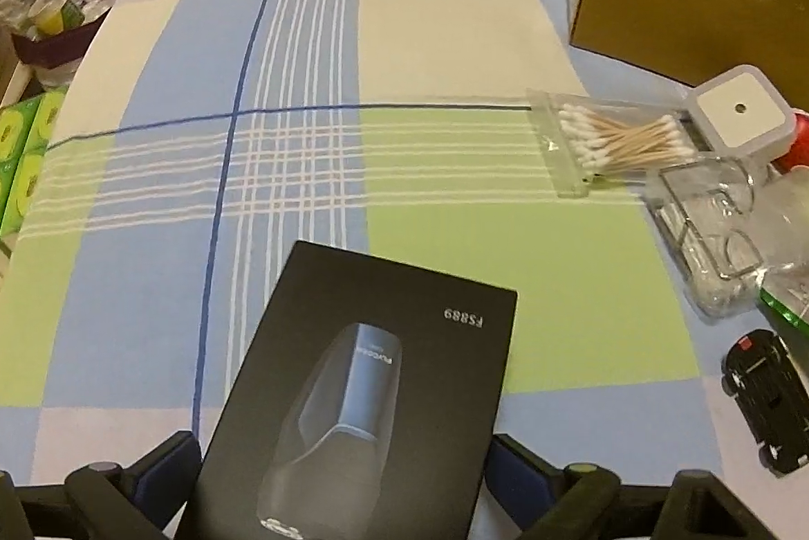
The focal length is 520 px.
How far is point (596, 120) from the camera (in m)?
0.249
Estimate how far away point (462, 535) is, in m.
0.116
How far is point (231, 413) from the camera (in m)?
0.130
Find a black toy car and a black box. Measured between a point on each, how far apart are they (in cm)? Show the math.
Black toy car: pixel (758, 373), depth ~ 17.2 cm
Black box: pixel (343, 461), depth ~ 12.2 cm
Offset across the image ~ 18.4 cm
Depth offset = 17.2 - 12.2 = 5.0 cm
Total distance = sqrt(offset across the image**2 + depth offset**2) = sqrt(18.4**2 + 5.0**2) = 19.1 cm
